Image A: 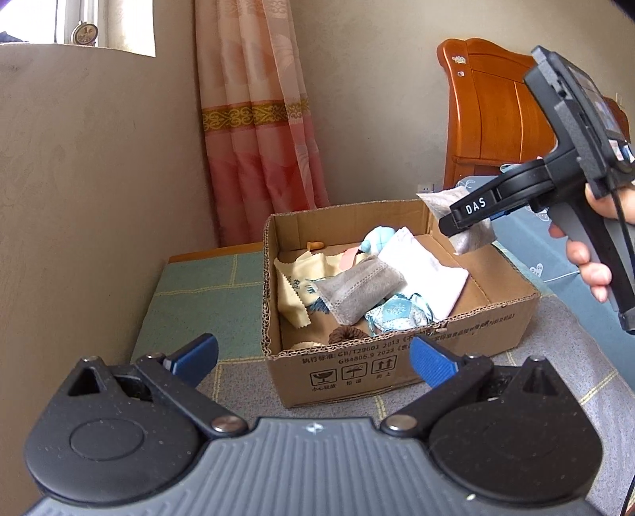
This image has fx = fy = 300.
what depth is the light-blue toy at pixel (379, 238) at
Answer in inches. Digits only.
14.2
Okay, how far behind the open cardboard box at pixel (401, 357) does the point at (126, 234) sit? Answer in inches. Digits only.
4.6
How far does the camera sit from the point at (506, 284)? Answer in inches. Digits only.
10.5
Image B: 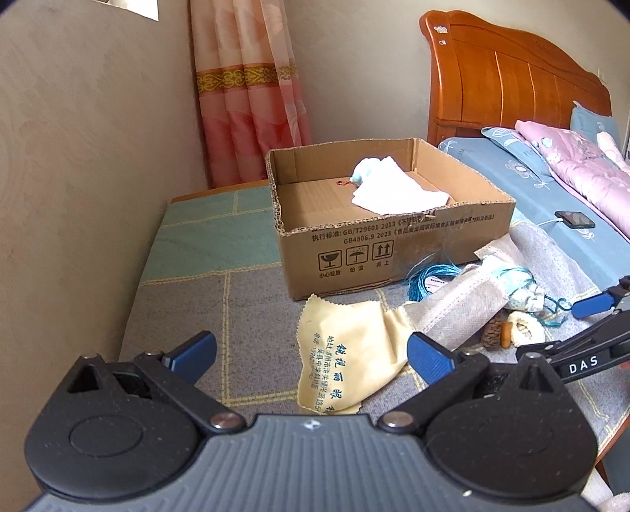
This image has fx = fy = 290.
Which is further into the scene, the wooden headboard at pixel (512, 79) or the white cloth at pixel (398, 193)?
wooden headboard
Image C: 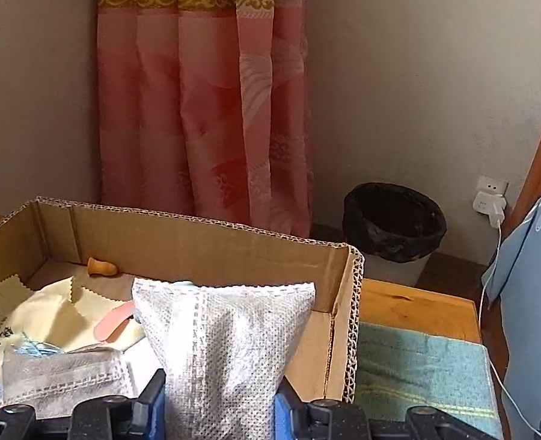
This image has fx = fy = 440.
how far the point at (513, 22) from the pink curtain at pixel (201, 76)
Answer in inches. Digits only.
29.5
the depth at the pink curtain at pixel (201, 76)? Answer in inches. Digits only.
27.0
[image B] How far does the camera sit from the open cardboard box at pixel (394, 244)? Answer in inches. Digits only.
9.9
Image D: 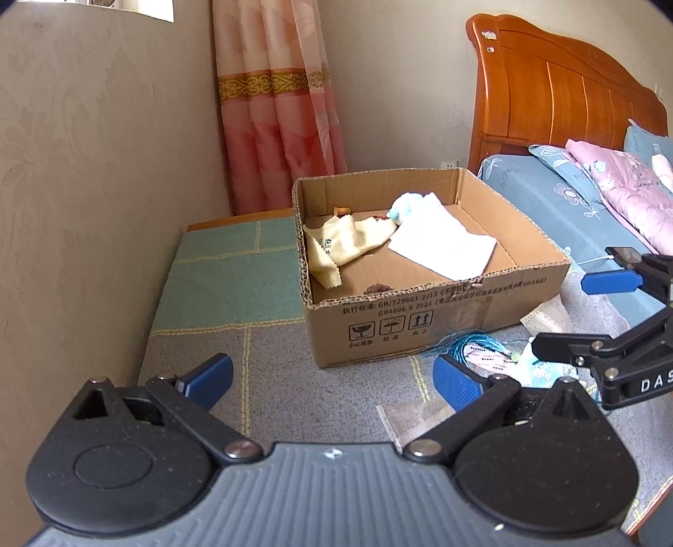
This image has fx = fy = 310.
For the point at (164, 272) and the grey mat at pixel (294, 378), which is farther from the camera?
point at (164, 272)
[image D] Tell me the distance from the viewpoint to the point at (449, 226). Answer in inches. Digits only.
13.9
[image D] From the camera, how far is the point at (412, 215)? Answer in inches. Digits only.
14.0
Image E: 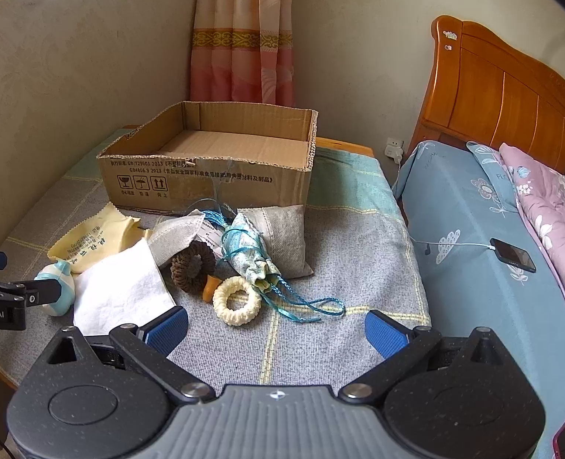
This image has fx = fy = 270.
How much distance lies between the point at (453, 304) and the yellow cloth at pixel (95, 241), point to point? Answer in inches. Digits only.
29.6
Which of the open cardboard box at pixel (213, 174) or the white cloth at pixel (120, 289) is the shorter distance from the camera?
white cloth
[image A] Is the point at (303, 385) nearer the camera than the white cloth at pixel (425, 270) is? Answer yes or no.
yes
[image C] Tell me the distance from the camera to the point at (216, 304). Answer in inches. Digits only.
5.2
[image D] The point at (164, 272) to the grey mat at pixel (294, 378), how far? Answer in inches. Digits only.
9.7
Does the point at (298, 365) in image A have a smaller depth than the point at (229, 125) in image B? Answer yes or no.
yes
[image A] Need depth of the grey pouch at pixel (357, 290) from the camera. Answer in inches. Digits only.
11.8
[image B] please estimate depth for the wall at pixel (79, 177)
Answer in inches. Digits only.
8.3
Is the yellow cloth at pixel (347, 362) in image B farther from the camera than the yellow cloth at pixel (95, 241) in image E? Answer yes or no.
no
